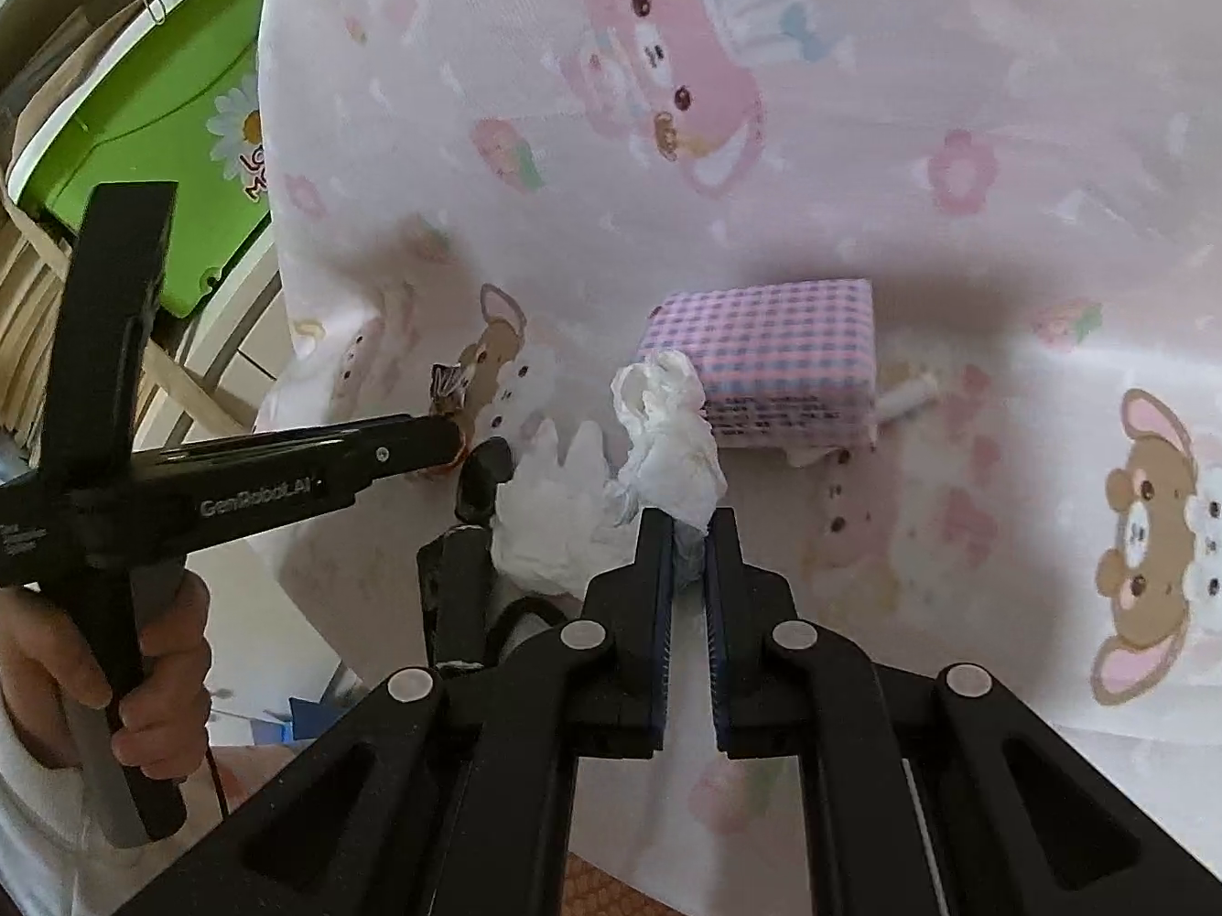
Operator: Given the white tissue at (674, 471) and the gingham box at (785, 355), return the one closer to the camera. Tell me briefly.
Robot: Closer: the white tissue
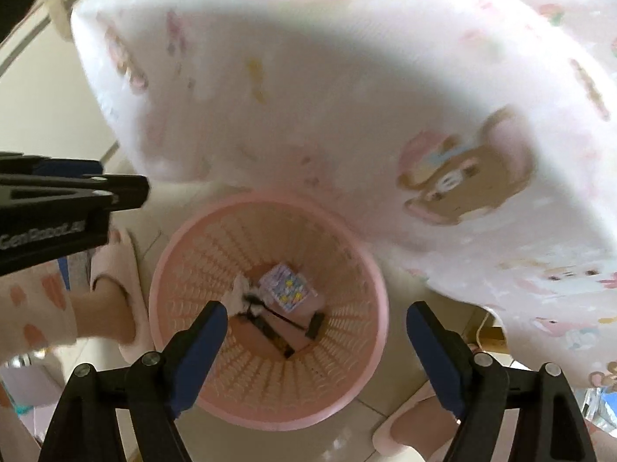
Operator: Given the small printed packet at (287, 287) and the pink cartoon-bear cloth at (457, 96), return the one closer to the camera. Tell me briefly.
Robot: Closer: the pink cartoon-bear cloth
